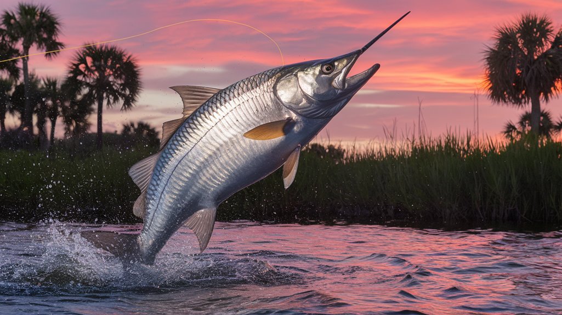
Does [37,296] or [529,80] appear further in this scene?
[529,80]

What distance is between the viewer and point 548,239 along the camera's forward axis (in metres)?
8.05

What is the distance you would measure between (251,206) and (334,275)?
6808mm

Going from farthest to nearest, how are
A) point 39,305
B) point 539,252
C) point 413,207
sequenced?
point 413,207 > point 539,252 > point 39,305

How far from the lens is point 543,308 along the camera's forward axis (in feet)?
14.8

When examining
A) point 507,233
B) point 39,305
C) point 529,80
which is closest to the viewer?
point 39,305

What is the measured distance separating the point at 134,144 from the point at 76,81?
2119 cm

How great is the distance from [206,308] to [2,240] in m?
4.78

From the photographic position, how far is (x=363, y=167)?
1245cm

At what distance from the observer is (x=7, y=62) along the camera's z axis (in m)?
36.2

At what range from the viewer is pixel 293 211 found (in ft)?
41.0

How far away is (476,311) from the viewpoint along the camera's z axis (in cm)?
436

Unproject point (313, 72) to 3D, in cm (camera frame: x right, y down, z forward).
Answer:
(21, -55, 388)

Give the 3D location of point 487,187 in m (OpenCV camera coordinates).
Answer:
(3.71, 0.54, 10.82)

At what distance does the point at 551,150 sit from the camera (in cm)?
1152

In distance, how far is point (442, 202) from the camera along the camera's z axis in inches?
430

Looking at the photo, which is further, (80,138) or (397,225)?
(80,138)

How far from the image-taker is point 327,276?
5.65 m

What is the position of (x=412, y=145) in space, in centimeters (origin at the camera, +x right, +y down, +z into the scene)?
(275, -24, 1265)

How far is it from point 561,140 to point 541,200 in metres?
2.41

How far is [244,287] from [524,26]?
3478cm

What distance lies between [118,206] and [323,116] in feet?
32.1

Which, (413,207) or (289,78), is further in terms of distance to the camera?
(413,207)
